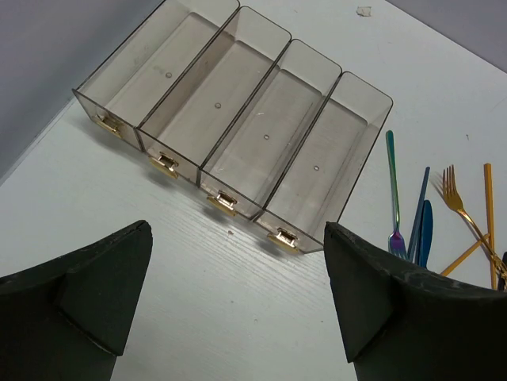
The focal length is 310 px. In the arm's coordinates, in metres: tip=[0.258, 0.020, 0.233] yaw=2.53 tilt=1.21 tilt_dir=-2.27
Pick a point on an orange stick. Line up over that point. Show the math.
Orange stick: pixel (478, 244)
Spot straight below the gripper: (201, 267)
Offset right in the image ≈ 0.386 m
Offset up in the image ≈ 0.040 m
Image right, in the arm's axes = (cos(yaw), sin(yaw)) = (cos(2.53), sin(2.53)) = (-0.819, 0.574)
Image up, in the arm's axes = (-sin(yaw), cos(yaw)) = (-0.574, -0.819)
Move = offset right * image right + offset up * image up = 0.386 * (-0.819, 0.574) + 0.040 * (-0.574, -0.819) = (-0.339, 0.189) m
New position = tip + move = (0.258, 0.020) + (-0.339, 0.189) = (-0.081, 0.209) m
Distance to move = sqrt((-0.339)^2 + 0.189^2) = 0.388 m
Lined up before moving (within 0.02 m)? 0.388 >= 0.02, so no
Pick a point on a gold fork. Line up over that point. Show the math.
Gold fork: pixel (449, 192)
Spot straight below the gripper: (201, 267)
Offset right in the image ≈ 0.354 m
Offset up in the image ≈ 0.114 m
Image right, in the arm's axes = (cos(yaw), sin(yaw)) = (cos(2.53), sin(2.53)) = (-0.819, 0.574)
Image up, in the arm's axes = (-sin(yaw), cos(yaw)) = (-0.574, -0.819)
Move = offset right * image right + offset up * image up = 0.354 * (-0.819, 0.574) + 0.114 * (-0.574, -0.819) = (-0.355, 0.110) m
New position = tip + move = (0.258, 0.020) + (-0.355, 0.110) = (-0.097, 0.130) m
Distance to move = sqrt((-0.355)^2 + 0.110^2) = 0.372 m
Lined up before moving (within 0.02 m)? 0.372 >= 0.02, so no
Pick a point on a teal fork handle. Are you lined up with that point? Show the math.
Teal fork handle: pixel (390, 136)
Spot straight below the gripper: (201, 267)
Offset right in the image ≈ 0.268 m
Offset up in the image ≈ 0.196 m
Image right, in the arm's axes = (cos(yaw), sin(yaw)) = (cos(2.53), sin(2.53)) = (-0.819, 0.574)
Image up, in the arm's axes = (-sin(yaw), cos(yaw)) = (-0.574, -0.819)
Move = offset right * image right + offset up * image up = 0.268 * (-0.819, 0.574) + 0.196 * (-0.574, -0.819) = (-0.332, -0.007) m
New position = tip + move = (0.258, 0.020) + (-0.332, -0.007) = (-0.074, 0.013) m
Distance to move = sqrt((-0.332)^2 + (-0.007)^2) = 0.332 m
Lined up (within 0.02 m)? 0.332 >= 0.02, so no
